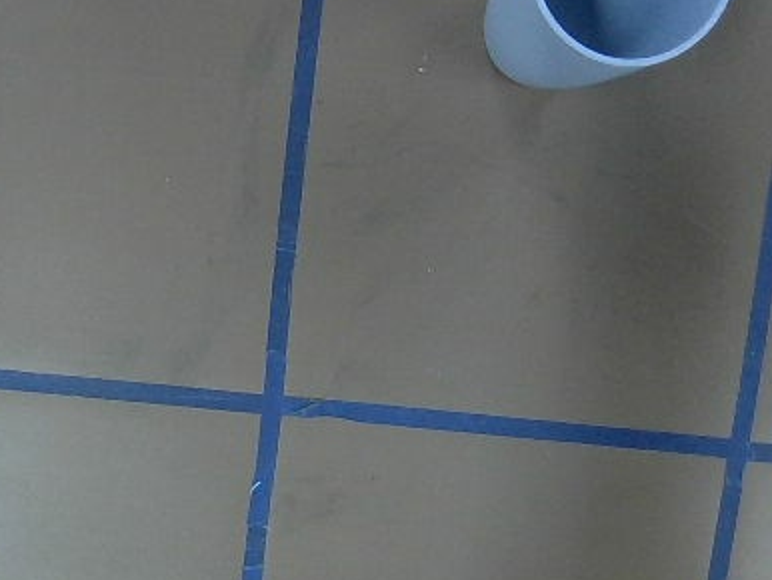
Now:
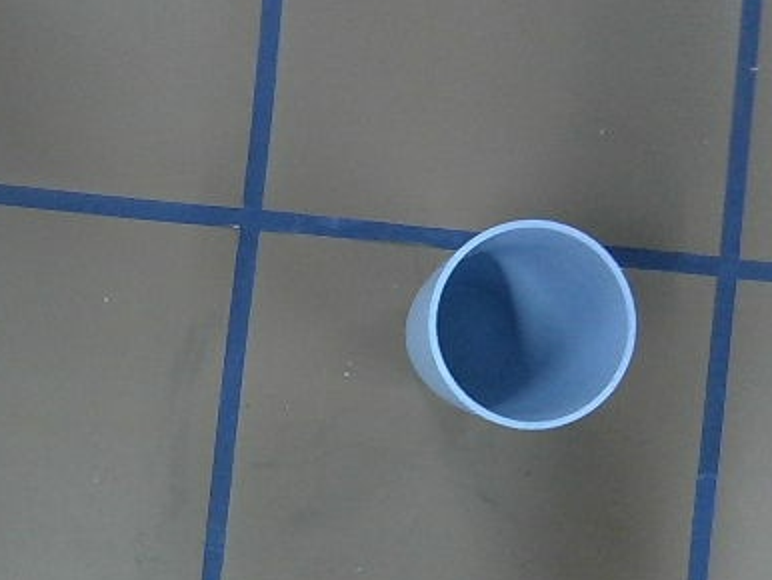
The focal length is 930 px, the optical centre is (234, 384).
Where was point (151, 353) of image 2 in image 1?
[222, 46]
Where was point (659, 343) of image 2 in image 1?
[738, 38]
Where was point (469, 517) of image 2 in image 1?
[540, 216]
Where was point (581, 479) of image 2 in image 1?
[653, 178]
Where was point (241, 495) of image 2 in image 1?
[312, 194]
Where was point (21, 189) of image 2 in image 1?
out of view
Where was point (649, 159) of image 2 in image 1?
out of view
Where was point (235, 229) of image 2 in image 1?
out of view
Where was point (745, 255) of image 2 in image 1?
out of view
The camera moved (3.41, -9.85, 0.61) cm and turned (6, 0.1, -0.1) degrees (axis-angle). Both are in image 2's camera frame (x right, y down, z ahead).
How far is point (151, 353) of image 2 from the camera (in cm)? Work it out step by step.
Same point in image 1: (222, 46)
Lens distortion: small
Corrected for the turn = (222, 46) rotated by (-6, -0.1, 0.1) degrees = (221, 153)
Shift in y = 153 - 353 = -200 px
Pixels from centre = 153 - 384 = -231 px
Depth = (focal length × move down - pixels from centre × move ahead) / shift = (930 × (-9.85) - (-231) × 0.61) / (-200) = (-9160.5 - (-140.91)) / (-200) = -9019.59 / (-200) = 45.1 cm
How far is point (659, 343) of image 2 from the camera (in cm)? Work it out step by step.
Same point in image 1: (738, 38)
Lens distortion: small
Corrected for the turn = (738, 38) rotated by (-6, -0.1, 0.1) degrees = (720, 146)
Shift in y = 146 - 343 = -197 px
Pixels from centre = 146 - 384 = -238 px
Depth = (focal length × move down - pixels from centre × move ahead) / shift = (930 × (-9.85) - (-238) × 0.61) / (-197) = (-9160.5 - (-145.18)) / (-197) = -9015.32 / (-197) = 45.8 cm
